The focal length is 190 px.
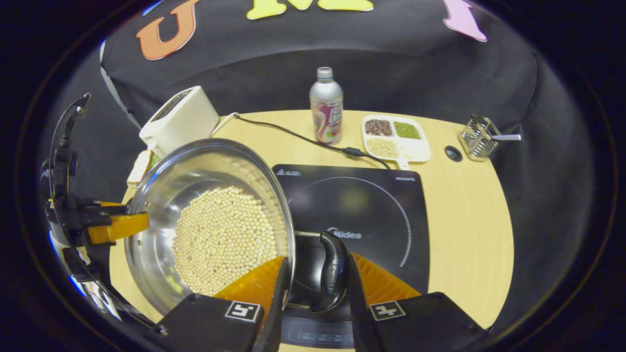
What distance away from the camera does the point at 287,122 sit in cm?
49.9

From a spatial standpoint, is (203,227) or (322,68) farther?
(322,68)

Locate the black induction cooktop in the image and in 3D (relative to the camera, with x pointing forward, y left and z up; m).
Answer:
(381, 216), at (0.262, -0.103, -0.067)

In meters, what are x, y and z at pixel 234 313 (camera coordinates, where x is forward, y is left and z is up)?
(0.055, 0.035, -0.068)

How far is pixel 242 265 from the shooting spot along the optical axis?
18.2 centimetres

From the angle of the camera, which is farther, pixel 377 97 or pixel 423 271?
pixel 377 97

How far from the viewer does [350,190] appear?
29.6cm

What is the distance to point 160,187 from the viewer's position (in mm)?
209

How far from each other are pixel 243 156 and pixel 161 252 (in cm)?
22.1

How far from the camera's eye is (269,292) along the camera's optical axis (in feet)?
0.283

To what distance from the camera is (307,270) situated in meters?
0.195

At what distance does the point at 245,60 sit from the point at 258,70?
2.37 inches

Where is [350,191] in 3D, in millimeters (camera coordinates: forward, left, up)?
(296, -60, -28)

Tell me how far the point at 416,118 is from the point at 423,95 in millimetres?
142

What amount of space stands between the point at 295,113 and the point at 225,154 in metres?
0.364

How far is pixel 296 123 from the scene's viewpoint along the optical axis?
49.2cm

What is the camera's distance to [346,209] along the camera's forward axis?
0.278 meters

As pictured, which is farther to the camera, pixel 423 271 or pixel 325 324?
pixel 423 271
